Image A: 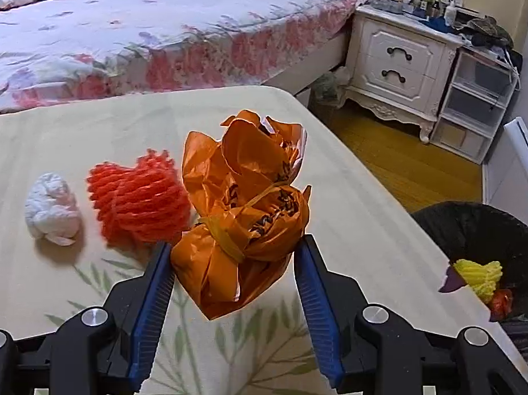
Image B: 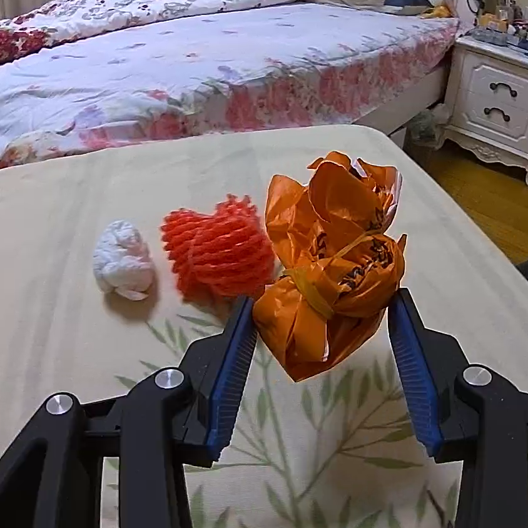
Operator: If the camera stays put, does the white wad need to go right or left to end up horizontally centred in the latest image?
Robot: right
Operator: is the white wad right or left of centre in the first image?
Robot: left
